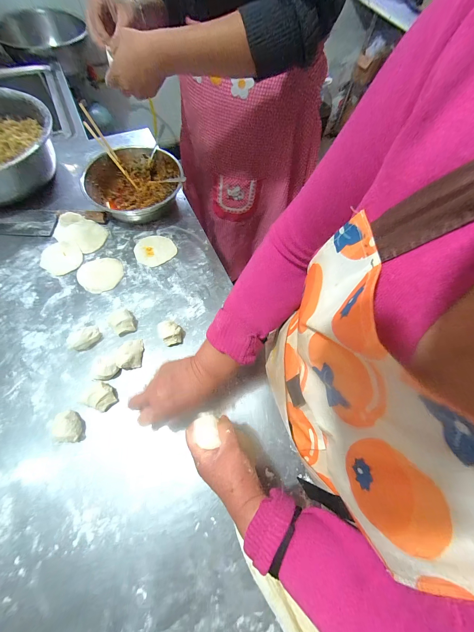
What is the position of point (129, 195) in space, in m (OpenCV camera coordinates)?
(-0.291, -0.328, 0.687)

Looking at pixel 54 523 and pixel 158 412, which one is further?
pixel 54 523

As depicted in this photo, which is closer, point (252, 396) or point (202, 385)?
point (202, 385)

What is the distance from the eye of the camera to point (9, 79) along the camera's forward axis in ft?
2.986

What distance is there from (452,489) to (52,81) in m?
1.475

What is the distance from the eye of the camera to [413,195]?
0.474 ft

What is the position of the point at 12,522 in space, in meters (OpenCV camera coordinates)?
(-0.354, 0.325, 0.398)

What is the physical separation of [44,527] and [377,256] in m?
0.591

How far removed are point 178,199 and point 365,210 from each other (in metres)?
0.653

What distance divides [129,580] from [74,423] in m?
0.252

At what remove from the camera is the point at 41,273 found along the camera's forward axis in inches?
23.14

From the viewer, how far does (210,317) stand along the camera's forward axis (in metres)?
0.577

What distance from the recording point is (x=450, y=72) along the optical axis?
0.124 m

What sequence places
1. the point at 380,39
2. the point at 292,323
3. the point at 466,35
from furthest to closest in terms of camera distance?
the point at 380,39 → the point at 292,323 → the point at 466,35

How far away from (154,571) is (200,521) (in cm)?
9.2

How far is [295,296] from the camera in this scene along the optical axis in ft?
1.111

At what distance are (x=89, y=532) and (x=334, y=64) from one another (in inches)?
105.17

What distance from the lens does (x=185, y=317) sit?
1.887 feet

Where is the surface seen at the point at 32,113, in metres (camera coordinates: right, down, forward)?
(-0.548, -0.542, 0.678)

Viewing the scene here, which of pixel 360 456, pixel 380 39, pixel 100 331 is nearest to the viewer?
pixel 360 456

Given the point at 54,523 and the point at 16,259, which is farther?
the point at 16,259

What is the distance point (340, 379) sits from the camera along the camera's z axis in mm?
199

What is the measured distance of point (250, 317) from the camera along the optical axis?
13.58 inches
